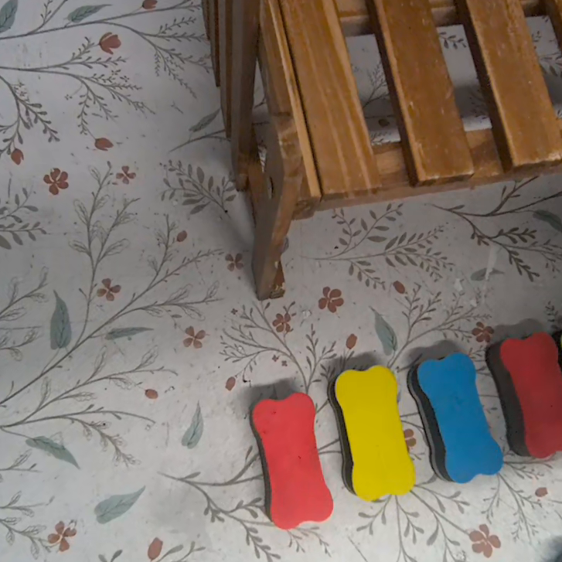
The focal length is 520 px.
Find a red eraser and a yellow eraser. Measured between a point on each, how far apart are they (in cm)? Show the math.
Red eraser: pixel (296, 491), depth ≈ 29.7 cm
Yellow eraser: pixel (384, 475), depth ≈ 30.3 cm
Offset in the image plane ≈ 5.2 cm
Depth offset = 30.3 − 29.7 = 0.6 cm
Straight-line distance = √(offset in the image plane² + depth offset²) = √(5.2² + 0.6²) = 5.2 cm
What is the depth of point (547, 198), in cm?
37.0
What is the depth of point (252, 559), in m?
0.306
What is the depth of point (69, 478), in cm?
30.7
